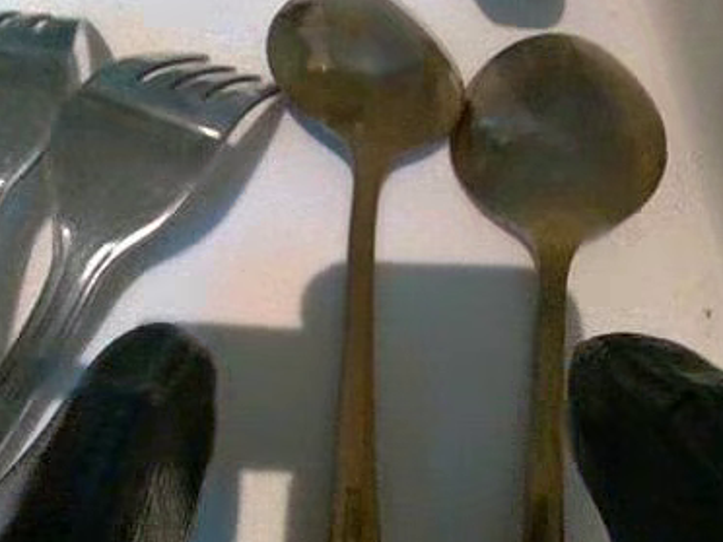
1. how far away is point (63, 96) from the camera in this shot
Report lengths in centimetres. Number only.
13.4
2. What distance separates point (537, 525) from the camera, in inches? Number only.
4.4
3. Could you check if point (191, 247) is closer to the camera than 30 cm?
Yes
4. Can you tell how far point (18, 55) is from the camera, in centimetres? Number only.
13.8
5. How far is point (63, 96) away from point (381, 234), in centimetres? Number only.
6.0
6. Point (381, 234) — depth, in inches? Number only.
5.5
